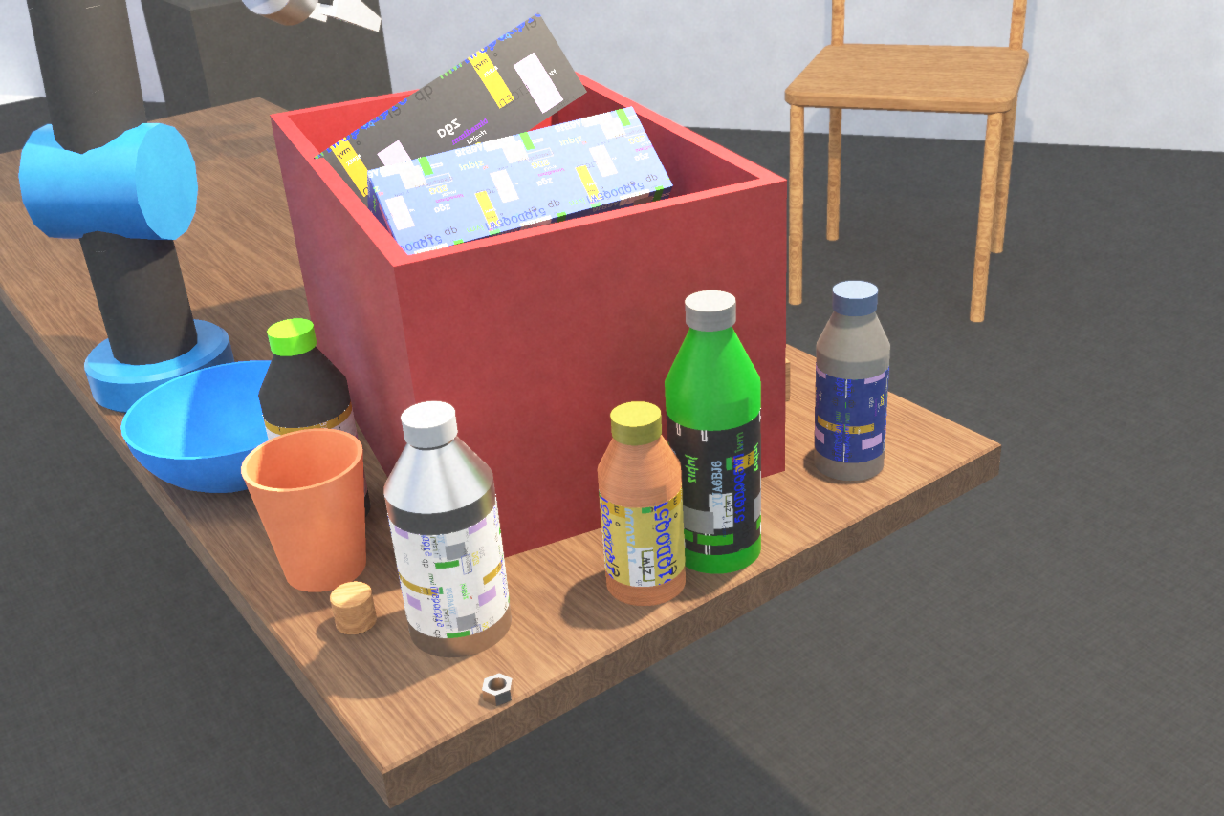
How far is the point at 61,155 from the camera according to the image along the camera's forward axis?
0.952m

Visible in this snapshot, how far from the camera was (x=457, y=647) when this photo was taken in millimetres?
730

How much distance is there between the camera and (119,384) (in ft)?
3.333

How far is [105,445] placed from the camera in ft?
7.505

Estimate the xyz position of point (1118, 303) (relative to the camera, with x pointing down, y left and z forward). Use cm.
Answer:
(-21.7, -105.1, 254.4)

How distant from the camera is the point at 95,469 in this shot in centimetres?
221.3

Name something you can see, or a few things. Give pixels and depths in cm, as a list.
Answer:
- bottle (716, 438): 74.0 cm
- cup (314, 514): 76.1 cm

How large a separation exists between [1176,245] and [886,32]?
1109mm

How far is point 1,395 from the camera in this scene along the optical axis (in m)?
2.500

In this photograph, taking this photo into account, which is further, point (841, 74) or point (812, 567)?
point (841, 74)

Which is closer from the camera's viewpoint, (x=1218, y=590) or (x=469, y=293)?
(x=469, y=293)

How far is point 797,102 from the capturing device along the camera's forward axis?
2419mm

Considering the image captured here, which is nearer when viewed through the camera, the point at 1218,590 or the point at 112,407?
the point at 112,407

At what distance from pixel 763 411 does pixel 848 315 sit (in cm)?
9.0

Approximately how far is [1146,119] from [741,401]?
3065 millimetres

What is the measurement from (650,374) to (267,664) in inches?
43.55

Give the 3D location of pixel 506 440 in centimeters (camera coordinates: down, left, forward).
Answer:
(2.1, 6.7, 78.0)

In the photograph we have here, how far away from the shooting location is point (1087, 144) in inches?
135.34
